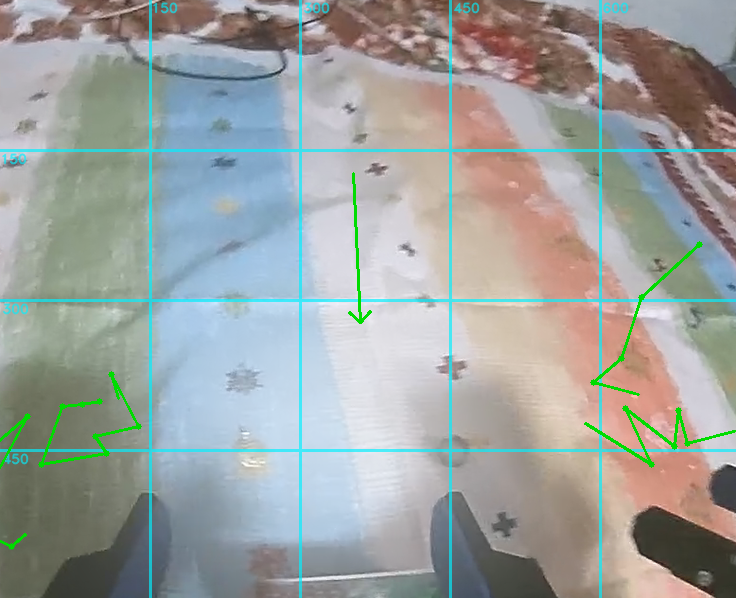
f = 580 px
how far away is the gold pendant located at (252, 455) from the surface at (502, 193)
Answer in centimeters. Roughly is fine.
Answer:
The 3D distance between the surface at (502, 193) and the gold pendant located at (252, 455) comes to 40 centimeters.
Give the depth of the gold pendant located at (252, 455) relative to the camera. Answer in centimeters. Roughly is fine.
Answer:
The distance between the lens and the gold pendant located at (252, 455) is 32 centimeters.
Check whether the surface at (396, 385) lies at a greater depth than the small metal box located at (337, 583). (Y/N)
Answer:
Y
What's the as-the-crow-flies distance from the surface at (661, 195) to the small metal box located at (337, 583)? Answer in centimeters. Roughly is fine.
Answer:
The small metal box located at (337, 583) lies at a distance from the surface at (661, 195) of about 72 centimeters.
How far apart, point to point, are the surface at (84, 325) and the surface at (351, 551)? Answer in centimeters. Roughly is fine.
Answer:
The segment joining the surface at (84, 325) and the surface at (351, 551) has a length of 22 centimeters.
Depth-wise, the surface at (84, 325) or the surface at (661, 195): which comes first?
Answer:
Between the surface at (84, 325) and the surface at (661, 195), the one closer to the camera is the surface at (84, 325).
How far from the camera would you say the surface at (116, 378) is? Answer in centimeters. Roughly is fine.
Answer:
The scene depth at the surface at (116, 378) is 33 centimeters.
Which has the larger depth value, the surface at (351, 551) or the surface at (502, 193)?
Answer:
Between the surface at (351, 551) and the surface at (502, 193), the one lying at greater depth is the surface at (502, 193).
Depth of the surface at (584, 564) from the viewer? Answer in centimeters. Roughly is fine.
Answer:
The camera is separated from the surface at (584, 564) by 32 centimeters.
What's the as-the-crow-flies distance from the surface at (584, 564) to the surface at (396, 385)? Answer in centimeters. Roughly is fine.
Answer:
The direct distance between the surface at (584, 564) and the surface at (396, 385) works out to 17 centimeters.
